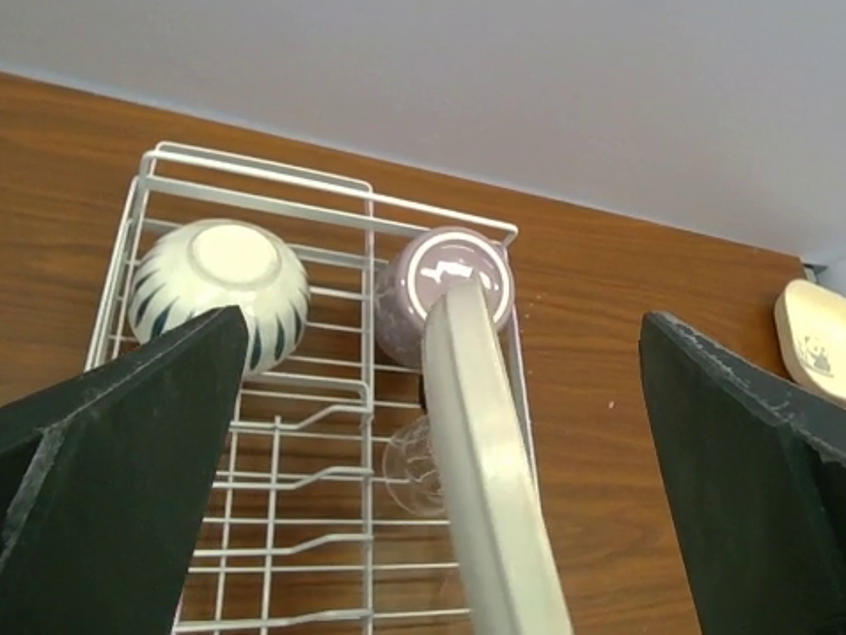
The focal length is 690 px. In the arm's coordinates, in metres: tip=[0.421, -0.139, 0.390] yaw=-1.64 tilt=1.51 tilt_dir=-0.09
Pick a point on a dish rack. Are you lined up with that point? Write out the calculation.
Dish rack: pixel (307, 547)
Going straight down, the gripper lands at: (194, 598)
Error right in the image ≈ 0.055 m
Error up in the image ≈ 0.026 m
Image right, in the arm's axes = (cos(yaw), sin(yaw)) = (cos(-1.64), sin(-1.64)) = (-0.069, -0.998)
Image up, in the arm's axes = (-sin(yaw), cos(yaw)) = (0.998, -0.069)
Move = error right · image right + error up · image up = 0.055 · (-0.069, -0.998) + 0.026 · (0.998, -0.069) = (0.022, -0.057) m
Goal = tip + move = (0.421, -0.139) + (0.022, -0.057) = (0.443, -0.196) m
Distance to move = √(0.022² + (-0.057)²) = 0.061 m
Lined up (within 0.02 m)? 0.061 ≥ 0.02, so no
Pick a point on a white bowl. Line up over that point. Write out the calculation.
White bowl: pixel (211, 263)
Going straight down, the gripper lands at: (194, 598)
Error right in the image ≈ -0.043 m (measured in the arm's xy plane; from this camera angle, the point appears right of the landing spot)
Error up in the image ≈ 0.161 m
Image right, in the arm's axes = (cos(yaw), sin(yaw)) = (cos(-1.64), sin(-1.64)) = (-0.069, -0.998)
Image up, in the arm's axes = (-sin(yaw), cos(yaw)) = (0.998, -0.069)
Move = error right · image right + error up · image up = -0.043 · (-0.069, -0.998) + 0.161 · (0.998, -0.069) = (0.164, 0.032) m
Goal = tip + move = (0.421, -0.139) + (0.164, 0.032) = (0.585, -0.107) m
Distance to move = √(0.164² + 0.032²) = 0.167 m
Lined up to begin with (within 0.02 m)? 0.167 ≥ 0.02, so no
